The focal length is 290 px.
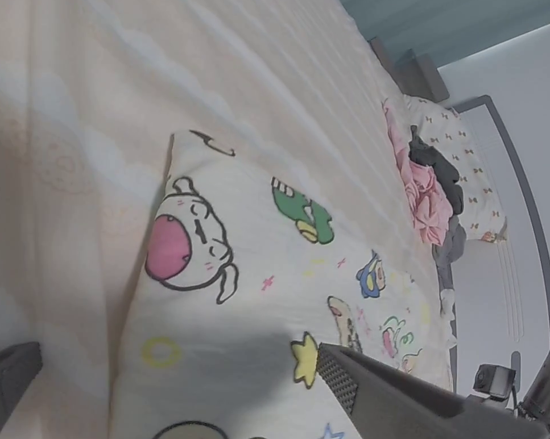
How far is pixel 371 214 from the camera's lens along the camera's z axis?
39.7 centimetres

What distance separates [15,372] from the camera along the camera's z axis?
0.170ft

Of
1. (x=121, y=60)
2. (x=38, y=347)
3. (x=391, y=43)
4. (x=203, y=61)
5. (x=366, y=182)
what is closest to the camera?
(x=38, y=347)

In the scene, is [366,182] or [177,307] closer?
[177,307]

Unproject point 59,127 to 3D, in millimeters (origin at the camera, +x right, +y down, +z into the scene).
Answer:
(-73, -33, 81)

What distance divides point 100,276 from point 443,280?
3.695 ft

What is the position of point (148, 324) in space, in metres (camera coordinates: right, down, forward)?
(-0.039, 0.034, 0.085)

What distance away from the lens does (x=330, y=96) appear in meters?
0.39

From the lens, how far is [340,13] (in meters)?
0.80

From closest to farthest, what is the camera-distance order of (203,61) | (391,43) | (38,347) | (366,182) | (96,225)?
(38,347), (96,225), (203,61), (366,182), (391,43)

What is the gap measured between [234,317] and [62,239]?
0.06 metres

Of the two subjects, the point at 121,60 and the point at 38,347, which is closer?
the point at 38,347

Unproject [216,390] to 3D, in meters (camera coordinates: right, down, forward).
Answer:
(-0.015, 0.053, 0.083)

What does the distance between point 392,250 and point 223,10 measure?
39.2cm

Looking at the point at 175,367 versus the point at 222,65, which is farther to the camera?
the point at 222,65

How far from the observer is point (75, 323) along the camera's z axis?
0.07 metres

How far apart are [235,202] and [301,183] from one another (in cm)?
12.4

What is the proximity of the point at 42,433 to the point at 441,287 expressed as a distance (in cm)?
112.5

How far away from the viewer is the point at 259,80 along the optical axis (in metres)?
0.23

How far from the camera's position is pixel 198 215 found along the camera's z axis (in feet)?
0.36

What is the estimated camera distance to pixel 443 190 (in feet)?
2.83

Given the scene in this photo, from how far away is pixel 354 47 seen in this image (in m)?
0.74

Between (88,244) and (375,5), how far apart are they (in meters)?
1.66
